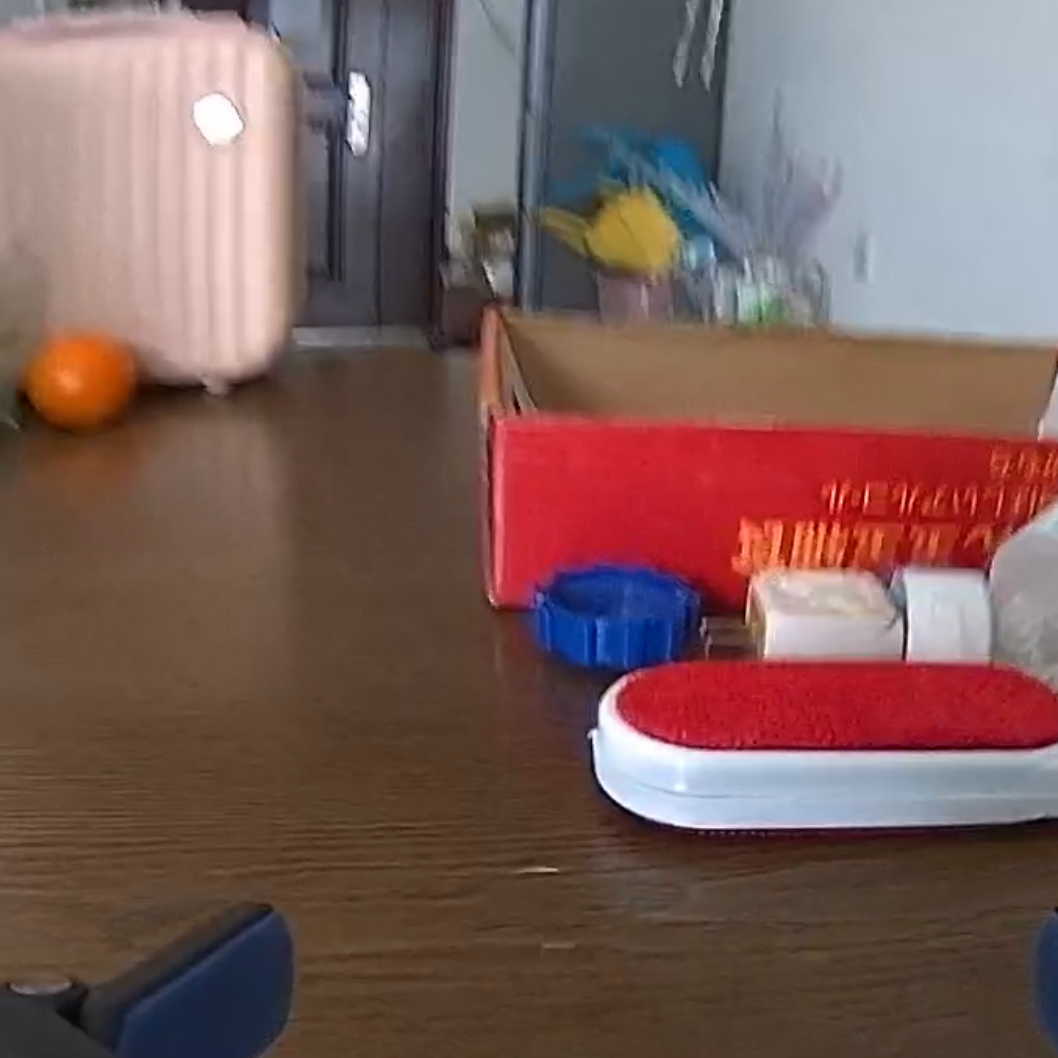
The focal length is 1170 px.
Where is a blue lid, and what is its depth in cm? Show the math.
Location: (618, 621)
Endpoints: (532, 613), (697, 624)
Span in pixels = √((697 - 532)² + (624 - 613)²) = 165 px
Real span ≈ 5.3 cm
Depth = focal length · real span / span in pixels = 1170 · 5.3 / 165 = 37.6 cm
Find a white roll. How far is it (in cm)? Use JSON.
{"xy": [949, 614], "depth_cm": 33.6}
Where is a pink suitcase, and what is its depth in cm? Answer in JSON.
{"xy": [124, 149], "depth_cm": 61.8}
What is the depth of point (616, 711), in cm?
29.3
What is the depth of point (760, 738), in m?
0.285
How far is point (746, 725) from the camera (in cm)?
28.9
